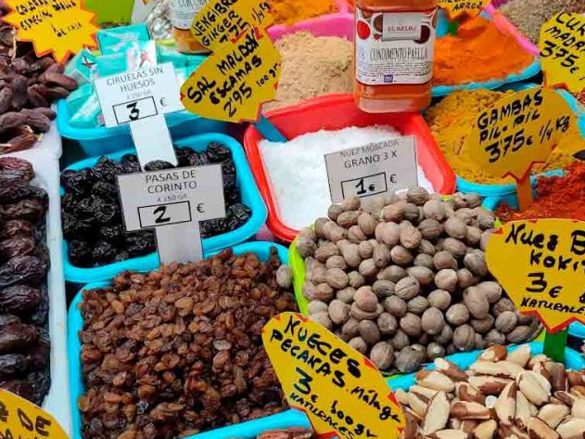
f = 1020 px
Estimate depth: the pink plastic tray at (534, 49). Answer in a sentence.
The camera sees the pink plastic tray at (534, 49) at a depth of 134.8 cm.
which one closer to camera, the red plastic tray at (340, 120) or the blue plastic basket at (80, 383)? Answer in a sentence.
Comparing how far the red plastic tray at (340, 120) and the blue plastic basket at (80, 383) are from the camera, the nearer is the blue plastic basket.
Depth of the spot at pixel (72, 370) from the viewer? Answer in a sentence.
The spot at pixel (72, 370) has a depth from the camera of 94.3 cm.
depth from camera for the jar with red lid at (395, 27)
Answer in a sentence.
Relative to the camera, the jar with red lid at (395, 27) sits at a depth of 112.1 cm.
How far do you reckon the pink plastic tray at (534, 49) is from the red plastic tray at (340, 120)? Answer in a sentence.
The distance of the pink plastic tray at (534, 49) from the red plastic tray at (340, 120) is about 28.6 cm.
